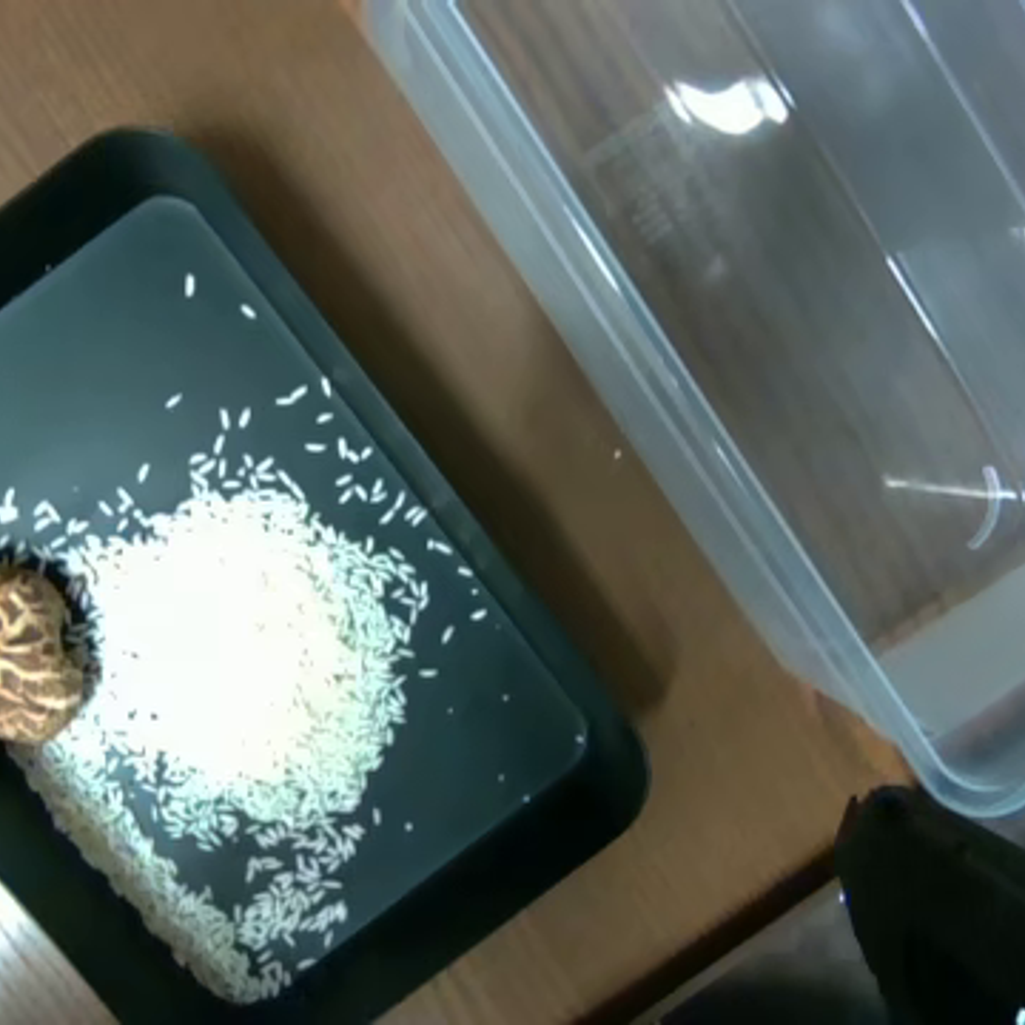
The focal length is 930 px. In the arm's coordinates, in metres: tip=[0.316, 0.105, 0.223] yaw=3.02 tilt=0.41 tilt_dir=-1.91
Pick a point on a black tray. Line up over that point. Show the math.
Black tray: pixel (64, 343)
Where the gripper would land: (342, 574)
Gap right in the image ≈ -0.095 m
Gap up in the image ≈ 0.078 m
Image right, in the arm's axes = (cos(yaw), sin(yaw)) = (cos(3.02), sin(3.02)) = (-0.993, 0.121)
Image up, in the arm's axes = (-sin(yaw), cos(yaw)) = (-0.121, -0.993)
Move = gap right · image right + gap up · image up = -0.095 · (-0.993, 0.121) + 0.078 · (-0.121, -0.993) = (0.085, -0.089) m
New position = tip + move = (0.316, 0.105) + (0.085, -0.089) = (0.401, 0.016) m
Distance to move = √(0.085² + (-0.089)²) = 0.123 m
Lined up already (within 0.02 m)? 0.123 ≥ 0.02, so no
